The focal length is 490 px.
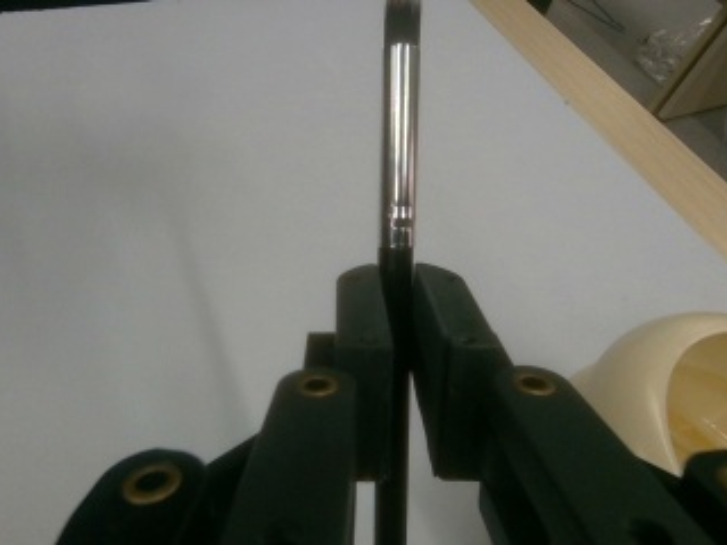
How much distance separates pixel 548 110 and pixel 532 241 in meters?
0.130

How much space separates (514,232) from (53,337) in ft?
0.804

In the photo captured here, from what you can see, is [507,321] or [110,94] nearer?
[507,321]

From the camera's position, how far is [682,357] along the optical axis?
14.3 cm

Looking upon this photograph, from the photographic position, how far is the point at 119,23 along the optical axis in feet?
1.139

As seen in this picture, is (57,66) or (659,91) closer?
(57,66)

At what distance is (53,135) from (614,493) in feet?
1.069

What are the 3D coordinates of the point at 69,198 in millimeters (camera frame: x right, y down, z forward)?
(-157, -39, 257)

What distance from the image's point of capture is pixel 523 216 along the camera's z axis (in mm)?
299

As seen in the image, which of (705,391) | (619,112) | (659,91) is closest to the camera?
(705,391)

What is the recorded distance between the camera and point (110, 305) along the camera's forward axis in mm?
227

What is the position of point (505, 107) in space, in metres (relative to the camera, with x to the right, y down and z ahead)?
(0.102, -0.119, 0.358)

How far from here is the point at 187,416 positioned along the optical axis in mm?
205

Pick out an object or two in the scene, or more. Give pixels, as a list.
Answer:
- thin black brush (398,137)

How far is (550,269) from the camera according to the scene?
0.280 meters

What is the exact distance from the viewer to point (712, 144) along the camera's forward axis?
1487mm

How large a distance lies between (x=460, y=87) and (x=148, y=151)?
8.70 inches

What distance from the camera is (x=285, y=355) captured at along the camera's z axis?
22.7cm
